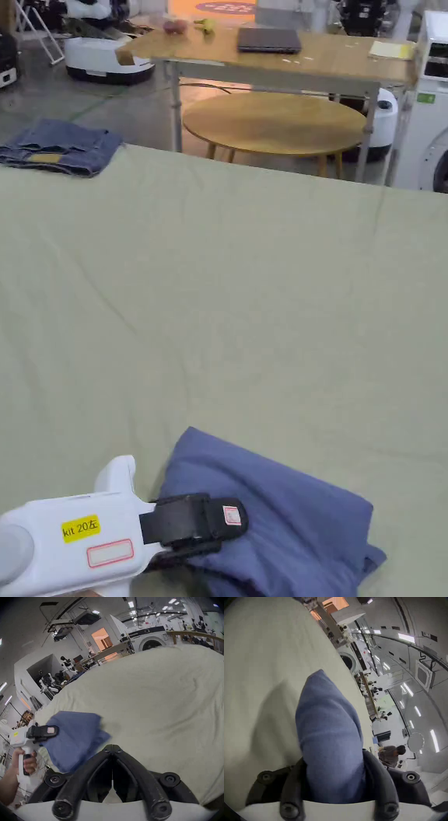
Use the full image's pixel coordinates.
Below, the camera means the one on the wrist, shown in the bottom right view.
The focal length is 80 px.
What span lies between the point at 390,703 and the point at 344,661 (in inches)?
185.45

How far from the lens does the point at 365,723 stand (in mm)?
683

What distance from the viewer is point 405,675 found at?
16.397 feet

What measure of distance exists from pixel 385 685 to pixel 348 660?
6.335m

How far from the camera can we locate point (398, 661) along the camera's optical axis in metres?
5.761

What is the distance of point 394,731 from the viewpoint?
6.234 meters

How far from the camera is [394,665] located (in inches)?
217.26

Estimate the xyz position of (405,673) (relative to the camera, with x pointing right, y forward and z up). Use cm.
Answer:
(581.1, 487.4, 304.2)

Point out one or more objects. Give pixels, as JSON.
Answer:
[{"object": "blue shirt", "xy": [326, 717]}, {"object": "person", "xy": [391, 754]}]

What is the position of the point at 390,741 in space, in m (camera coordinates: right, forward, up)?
(4.931, 6.154, -2.985)

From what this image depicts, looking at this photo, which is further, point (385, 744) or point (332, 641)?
point (385, 744)

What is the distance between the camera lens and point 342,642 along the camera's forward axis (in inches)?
42.01

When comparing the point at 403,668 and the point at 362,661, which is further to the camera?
the point at 403,668

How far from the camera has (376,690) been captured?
4116mm

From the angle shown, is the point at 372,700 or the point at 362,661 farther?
the point at 372,700

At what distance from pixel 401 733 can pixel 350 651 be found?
28.148ft

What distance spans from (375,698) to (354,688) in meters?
4.284

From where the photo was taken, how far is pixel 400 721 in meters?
6.515
